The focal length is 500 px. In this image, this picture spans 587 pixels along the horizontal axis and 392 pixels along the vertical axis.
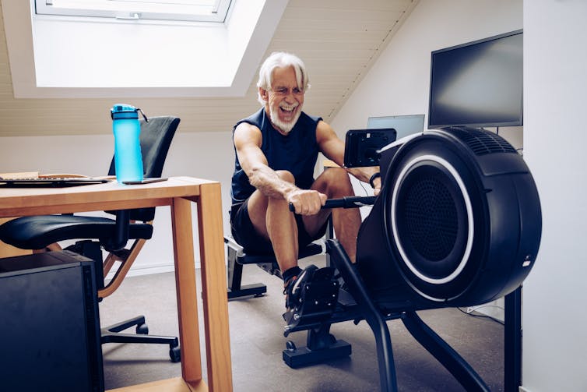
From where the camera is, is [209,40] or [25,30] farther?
[209,40]

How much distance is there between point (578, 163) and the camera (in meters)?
1.39

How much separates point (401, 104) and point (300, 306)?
187 centimetres

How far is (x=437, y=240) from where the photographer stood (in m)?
1.14

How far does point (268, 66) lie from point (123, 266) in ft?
3.25

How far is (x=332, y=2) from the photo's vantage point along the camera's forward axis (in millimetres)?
2695

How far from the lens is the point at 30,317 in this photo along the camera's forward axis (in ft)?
3.50

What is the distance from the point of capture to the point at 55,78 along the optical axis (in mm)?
2744

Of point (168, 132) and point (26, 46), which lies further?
point (26, 46)

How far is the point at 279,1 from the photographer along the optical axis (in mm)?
2529

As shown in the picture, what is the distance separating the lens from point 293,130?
2.20 metres

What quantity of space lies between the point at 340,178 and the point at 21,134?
2.22m

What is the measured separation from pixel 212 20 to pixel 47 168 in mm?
1403

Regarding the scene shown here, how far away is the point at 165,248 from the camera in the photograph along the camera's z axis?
3527 millimetres

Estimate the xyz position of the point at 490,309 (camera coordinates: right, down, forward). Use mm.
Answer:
(953, 547, 2428)

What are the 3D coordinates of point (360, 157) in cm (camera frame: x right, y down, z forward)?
(20, -12, 150)

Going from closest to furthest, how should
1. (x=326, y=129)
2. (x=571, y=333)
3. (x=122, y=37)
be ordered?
(x=571, y=333) → (x=326, y=129) → (x=122, y=37)

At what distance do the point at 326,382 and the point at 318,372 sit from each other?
0.09 m

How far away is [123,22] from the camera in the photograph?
9.53 feet

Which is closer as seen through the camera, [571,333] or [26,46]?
[571,333]

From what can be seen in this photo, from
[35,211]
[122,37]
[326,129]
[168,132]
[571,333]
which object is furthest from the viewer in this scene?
[122,37]

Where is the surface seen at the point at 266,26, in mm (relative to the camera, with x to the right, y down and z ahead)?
(-143, -904, 2666)

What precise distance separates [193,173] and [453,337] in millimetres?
2148
